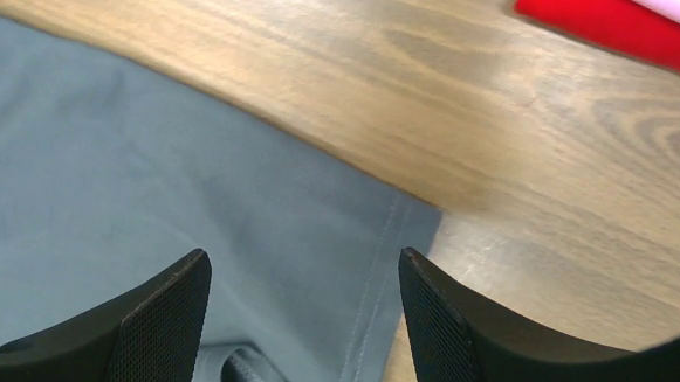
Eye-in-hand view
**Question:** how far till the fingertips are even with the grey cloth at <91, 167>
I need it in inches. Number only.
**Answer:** 3.2

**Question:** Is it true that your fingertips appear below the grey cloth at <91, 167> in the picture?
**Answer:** yes

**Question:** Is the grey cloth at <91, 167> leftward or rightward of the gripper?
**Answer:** left

